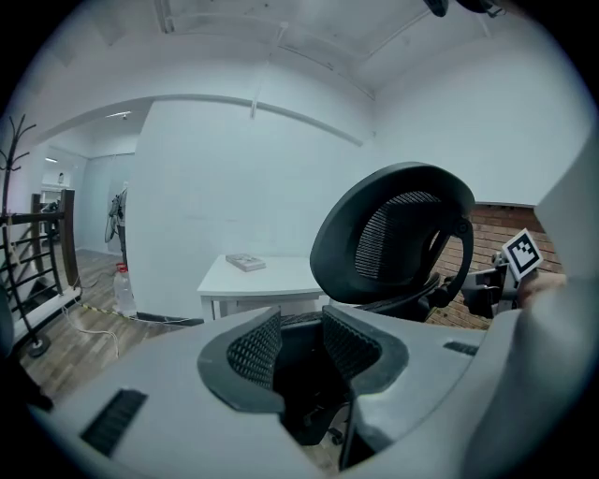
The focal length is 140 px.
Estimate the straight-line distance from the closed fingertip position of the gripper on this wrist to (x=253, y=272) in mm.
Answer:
814

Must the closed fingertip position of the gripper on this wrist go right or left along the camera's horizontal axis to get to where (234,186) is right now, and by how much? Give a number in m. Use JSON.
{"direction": "left", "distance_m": 0.553}

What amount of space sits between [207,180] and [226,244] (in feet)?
1.84

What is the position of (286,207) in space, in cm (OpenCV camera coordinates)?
(-12.2, -27.7, 126.0)

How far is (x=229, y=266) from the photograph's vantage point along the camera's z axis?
887 mm

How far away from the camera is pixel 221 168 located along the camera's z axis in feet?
3.30

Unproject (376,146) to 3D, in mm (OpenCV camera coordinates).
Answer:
(940, -1129, 1443)

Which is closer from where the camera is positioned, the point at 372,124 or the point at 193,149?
the point at 193,149

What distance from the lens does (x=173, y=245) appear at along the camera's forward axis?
952 millimetres

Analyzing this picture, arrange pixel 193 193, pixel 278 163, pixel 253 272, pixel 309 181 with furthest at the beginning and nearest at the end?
pixel 309 181 > pixel 278 163 > pixel 193 193 > pixel 253 272

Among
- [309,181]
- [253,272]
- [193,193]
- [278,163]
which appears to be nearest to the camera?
[253,272]

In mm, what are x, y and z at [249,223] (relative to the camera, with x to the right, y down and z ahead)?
(-435, -125, 1164)

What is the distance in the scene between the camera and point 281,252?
1.31 metres

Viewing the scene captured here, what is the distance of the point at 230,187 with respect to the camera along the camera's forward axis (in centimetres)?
106.3

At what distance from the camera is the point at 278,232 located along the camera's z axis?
1.27m

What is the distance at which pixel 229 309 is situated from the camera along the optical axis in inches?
46.21

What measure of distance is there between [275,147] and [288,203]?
0.53 meters

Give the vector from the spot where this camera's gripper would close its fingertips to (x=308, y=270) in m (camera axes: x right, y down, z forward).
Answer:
(0.050, 0.187, 0.896)

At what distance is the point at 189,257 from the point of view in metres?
1.02

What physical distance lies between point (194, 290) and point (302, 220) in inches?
47.48

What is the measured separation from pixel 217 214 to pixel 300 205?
0.74m

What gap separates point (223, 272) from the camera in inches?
30.10

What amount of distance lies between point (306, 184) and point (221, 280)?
1067mm

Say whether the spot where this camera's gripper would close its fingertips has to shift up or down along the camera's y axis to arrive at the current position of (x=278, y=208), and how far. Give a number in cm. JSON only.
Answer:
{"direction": "up", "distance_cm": 31.7}

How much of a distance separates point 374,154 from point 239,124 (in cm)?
153.6

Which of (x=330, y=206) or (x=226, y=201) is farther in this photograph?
(x=330, y=206)
